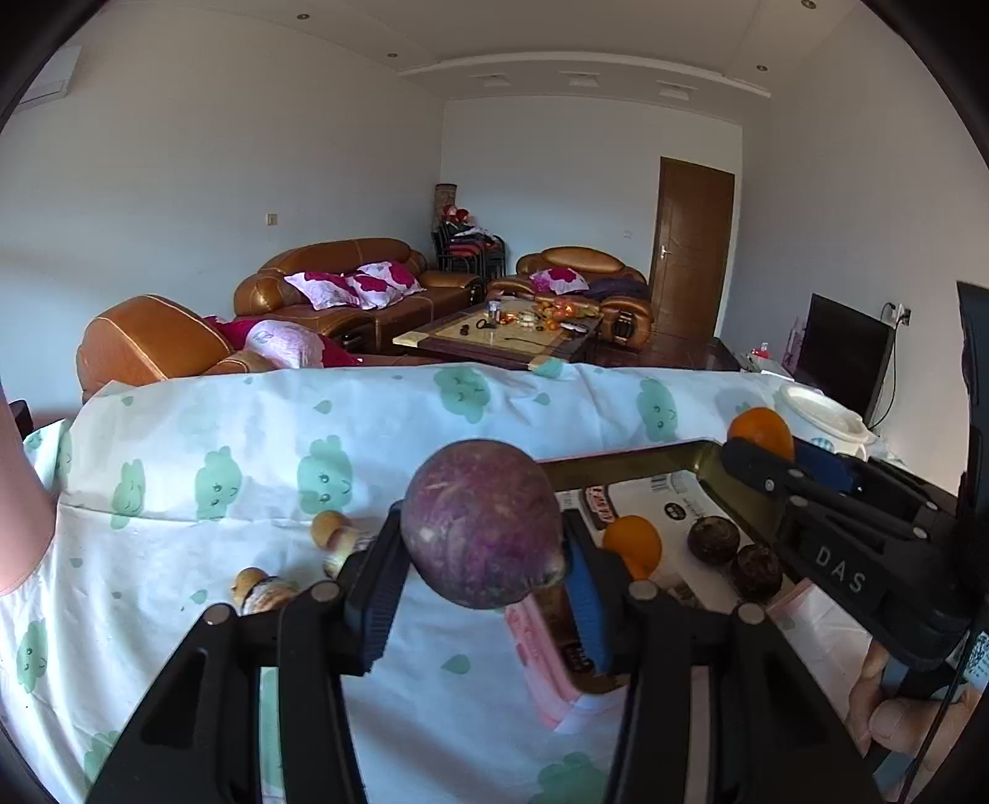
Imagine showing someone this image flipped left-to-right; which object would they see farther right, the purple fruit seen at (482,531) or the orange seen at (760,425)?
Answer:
the purple fruit
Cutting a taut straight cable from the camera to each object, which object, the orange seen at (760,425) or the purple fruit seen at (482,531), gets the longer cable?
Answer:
the orange
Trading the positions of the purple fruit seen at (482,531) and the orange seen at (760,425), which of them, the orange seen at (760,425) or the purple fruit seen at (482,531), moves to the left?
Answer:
the orange
